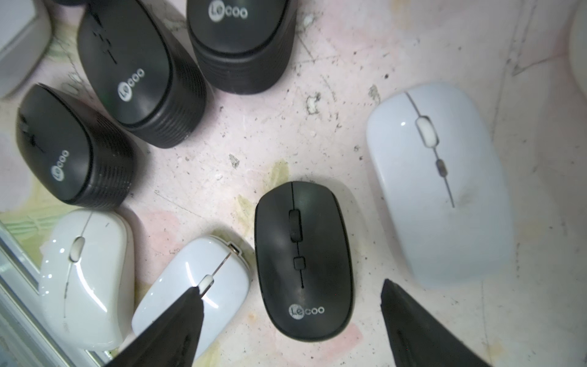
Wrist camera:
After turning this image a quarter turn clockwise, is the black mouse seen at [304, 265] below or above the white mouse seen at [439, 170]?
above
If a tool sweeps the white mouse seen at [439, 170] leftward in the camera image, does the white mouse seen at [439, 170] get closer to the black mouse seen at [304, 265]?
yes
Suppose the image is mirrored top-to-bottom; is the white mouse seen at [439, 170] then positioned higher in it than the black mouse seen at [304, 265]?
no
